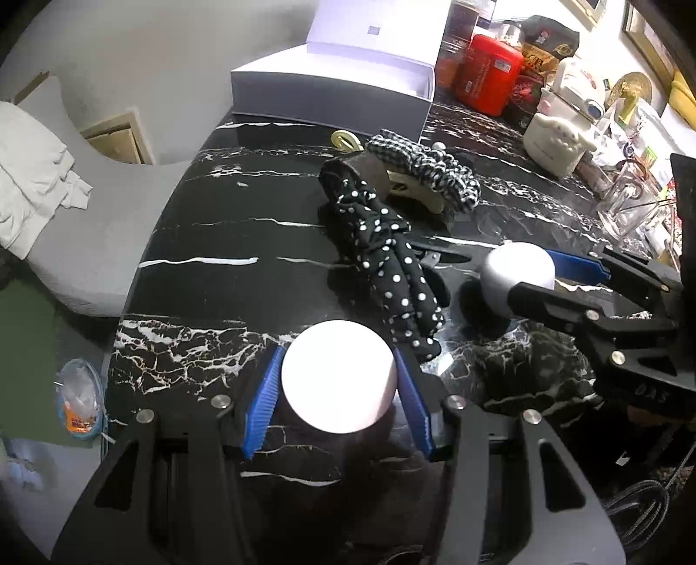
Distance from the point at <366, 260> to the point at <269, 257> in cm?
6.6 centimeters
Distance from the point at <426, 245> to the point at <475, 200> in cm?
4.9 centimeters
Distance from the point at <452, 101> to the point at <217, 65> in cm?
55.8 centimeters
Now determine: the point at <269, 257> or the point at <155, 203>, which is farther from the camera?
The point at <155, 203>
Let me know the depth of the point at <217, 65>. Report lengths in cm.
45.6 centimeters
Judge whether the point at <475, 200> lies more than 7.9 centimeters away from the camera. (Y/N)
Y
How far does the point at <366, 260> lie from the point of view of this shot in cm?
12.9 centimeters
